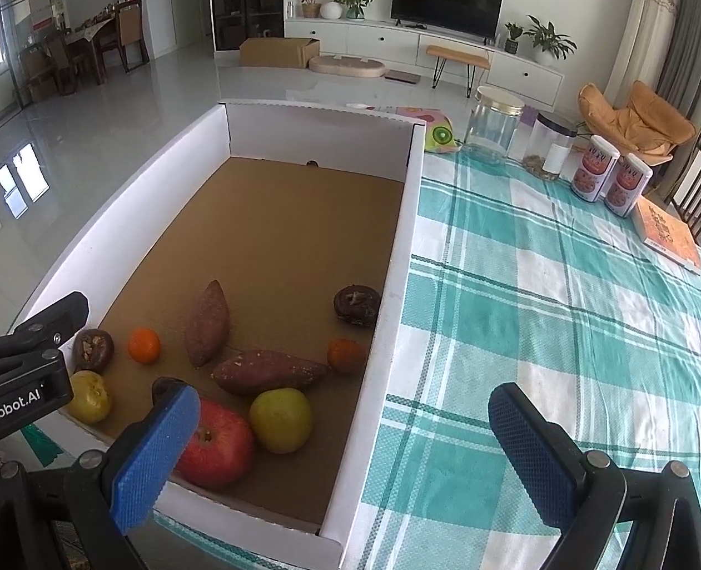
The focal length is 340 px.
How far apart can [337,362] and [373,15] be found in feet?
10.059

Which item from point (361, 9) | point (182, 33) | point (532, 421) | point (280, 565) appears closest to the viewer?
point (532, 421)

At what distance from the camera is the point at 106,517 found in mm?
44

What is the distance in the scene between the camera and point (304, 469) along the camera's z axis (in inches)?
9.65

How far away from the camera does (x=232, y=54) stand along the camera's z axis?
8.737 ft

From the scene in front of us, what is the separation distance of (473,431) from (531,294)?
19.1cm

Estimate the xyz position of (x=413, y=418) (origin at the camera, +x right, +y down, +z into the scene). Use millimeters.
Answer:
(56, 117, 281)

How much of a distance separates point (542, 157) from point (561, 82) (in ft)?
7.928

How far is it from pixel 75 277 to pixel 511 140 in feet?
2.198

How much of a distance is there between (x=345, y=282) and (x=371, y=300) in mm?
49

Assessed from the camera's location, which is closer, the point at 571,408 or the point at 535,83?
the point at 571,408

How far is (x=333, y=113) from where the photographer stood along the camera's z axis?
431 millimetres

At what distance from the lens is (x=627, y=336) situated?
345 mm

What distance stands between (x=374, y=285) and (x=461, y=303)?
0.319 ft

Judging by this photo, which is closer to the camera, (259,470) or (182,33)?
(259,470)

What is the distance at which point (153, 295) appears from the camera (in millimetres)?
335

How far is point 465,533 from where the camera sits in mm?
216

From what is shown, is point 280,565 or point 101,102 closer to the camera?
point 280,565

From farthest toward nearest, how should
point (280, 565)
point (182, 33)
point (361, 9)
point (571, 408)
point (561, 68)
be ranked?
point (182, 33), point (361, 9), point (561, 68), point (571, 408), point (280, 565)

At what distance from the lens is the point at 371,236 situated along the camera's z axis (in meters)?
0.411

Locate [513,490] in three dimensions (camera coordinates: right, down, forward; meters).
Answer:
(0.144, 0.180, 0.237)

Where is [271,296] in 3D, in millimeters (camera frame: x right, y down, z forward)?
(-81, 11, 348)

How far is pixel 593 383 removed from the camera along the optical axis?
0.303 m
